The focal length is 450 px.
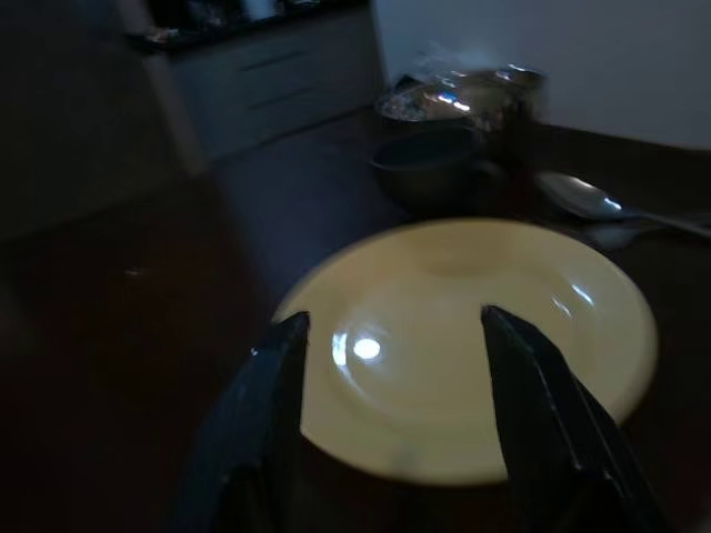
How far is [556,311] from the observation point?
25.9cm

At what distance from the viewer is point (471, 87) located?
55.3 cm

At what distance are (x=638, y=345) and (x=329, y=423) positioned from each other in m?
0.149

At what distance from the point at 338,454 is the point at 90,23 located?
1090mm

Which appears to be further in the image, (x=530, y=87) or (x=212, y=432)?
(x=530, y=87)

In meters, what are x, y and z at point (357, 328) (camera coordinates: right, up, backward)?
(-0.001, -0.040, -0.286)

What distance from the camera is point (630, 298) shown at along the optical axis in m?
0.236

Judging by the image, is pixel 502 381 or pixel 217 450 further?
pixel 502 381

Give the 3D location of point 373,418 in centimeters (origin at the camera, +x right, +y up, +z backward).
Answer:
(0.7, -7.5, -22.3)

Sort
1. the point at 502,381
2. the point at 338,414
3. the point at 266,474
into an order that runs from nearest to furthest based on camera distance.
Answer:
1. the point at 266,474
2. the point at 502,381
3. the point at 338,414

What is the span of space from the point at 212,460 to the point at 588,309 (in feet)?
0.765

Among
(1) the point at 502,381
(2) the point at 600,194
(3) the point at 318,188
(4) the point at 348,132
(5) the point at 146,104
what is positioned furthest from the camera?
(5) the point at 146,104

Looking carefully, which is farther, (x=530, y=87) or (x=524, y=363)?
(x=530, y=87)

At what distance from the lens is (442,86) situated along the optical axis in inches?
22.33

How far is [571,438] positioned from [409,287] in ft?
0.782

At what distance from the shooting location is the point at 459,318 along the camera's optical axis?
0.276m

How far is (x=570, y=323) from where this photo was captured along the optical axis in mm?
248

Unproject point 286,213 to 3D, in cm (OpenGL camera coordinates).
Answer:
(-7.8, 5.5, -48.7)

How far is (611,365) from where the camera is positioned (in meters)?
0.210

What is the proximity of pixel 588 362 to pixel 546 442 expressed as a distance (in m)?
0.166

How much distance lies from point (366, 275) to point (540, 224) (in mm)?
151

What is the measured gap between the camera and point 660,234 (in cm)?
31.4

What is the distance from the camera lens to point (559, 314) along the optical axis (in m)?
0.257
